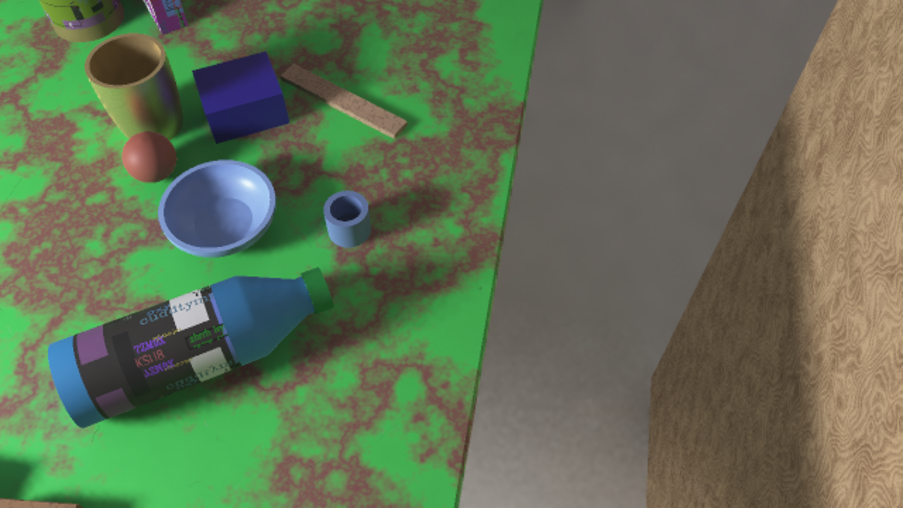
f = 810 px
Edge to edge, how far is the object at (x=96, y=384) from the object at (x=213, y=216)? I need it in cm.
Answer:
3.3
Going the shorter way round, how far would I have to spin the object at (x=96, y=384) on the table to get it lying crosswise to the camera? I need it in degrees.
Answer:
25
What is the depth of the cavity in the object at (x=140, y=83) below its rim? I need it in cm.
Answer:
6.7
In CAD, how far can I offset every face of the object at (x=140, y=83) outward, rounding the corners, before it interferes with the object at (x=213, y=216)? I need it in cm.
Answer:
5.4
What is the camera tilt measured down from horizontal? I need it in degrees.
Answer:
56
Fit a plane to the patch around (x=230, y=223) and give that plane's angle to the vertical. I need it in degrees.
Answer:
90
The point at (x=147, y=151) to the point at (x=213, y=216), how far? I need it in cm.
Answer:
6.8
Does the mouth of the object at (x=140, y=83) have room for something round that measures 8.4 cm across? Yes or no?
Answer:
no
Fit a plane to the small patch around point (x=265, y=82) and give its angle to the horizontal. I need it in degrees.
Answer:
0
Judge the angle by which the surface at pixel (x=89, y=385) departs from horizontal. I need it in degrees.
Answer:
42
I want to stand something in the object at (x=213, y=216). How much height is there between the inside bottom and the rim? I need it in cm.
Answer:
2.1
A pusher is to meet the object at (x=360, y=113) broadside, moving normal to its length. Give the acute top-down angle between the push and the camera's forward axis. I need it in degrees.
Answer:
34
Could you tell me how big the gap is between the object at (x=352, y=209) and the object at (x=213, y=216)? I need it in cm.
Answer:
3.7
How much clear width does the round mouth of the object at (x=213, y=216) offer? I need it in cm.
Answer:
7.7
